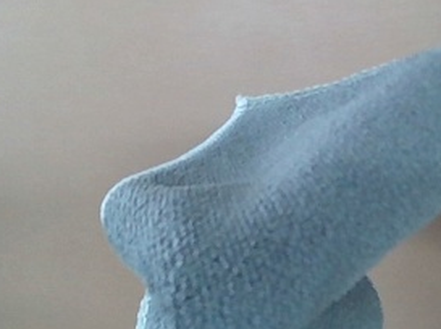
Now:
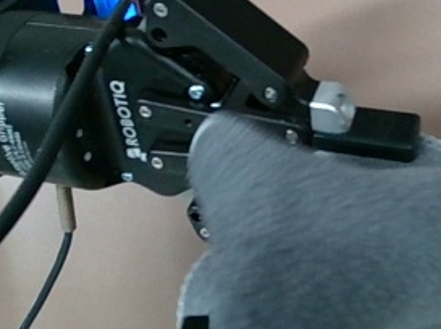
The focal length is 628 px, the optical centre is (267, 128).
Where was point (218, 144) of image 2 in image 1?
moved
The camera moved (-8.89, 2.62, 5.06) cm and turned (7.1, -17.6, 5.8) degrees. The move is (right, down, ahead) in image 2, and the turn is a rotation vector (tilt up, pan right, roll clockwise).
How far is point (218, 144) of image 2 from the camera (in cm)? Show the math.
In image 1: it moved, so can't triangulate
Depth by eye ~ 18.1 cm
